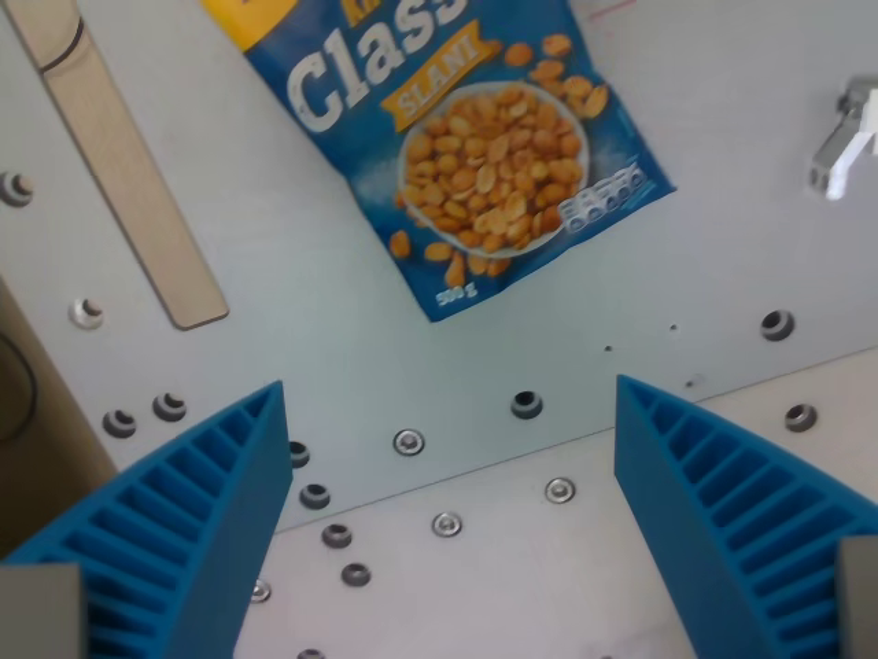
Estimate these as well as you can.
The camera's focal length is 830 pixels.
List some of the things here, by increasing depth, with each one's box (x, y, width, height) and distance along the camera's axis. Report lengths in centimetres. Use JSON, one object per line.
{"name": "blue peanut bag", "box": [203, 0, 471, 321], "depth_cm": 37.4}
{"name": "wooden stick", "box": [5, 0, 224, 330], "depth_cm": 39.0}
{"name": "metal bracket", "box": [809, 77, 69, 123], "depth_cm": 40.1}

